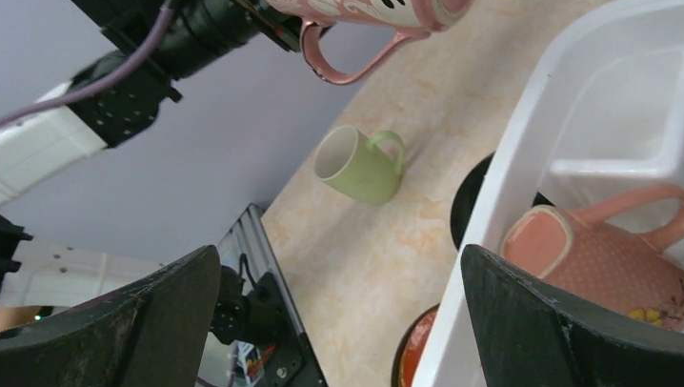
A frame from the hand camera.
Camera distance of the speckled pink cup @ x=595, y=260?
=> The camera is 232 mm from the speckled pink cup @ x=595, y=260.
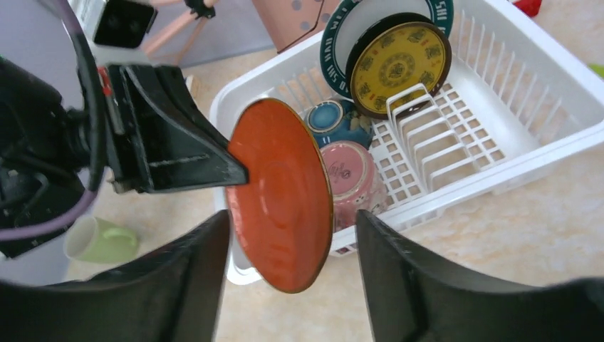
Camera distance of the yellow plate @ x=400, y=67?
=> The camera is 450 mm from the yellow plate @ x=400, y=67.
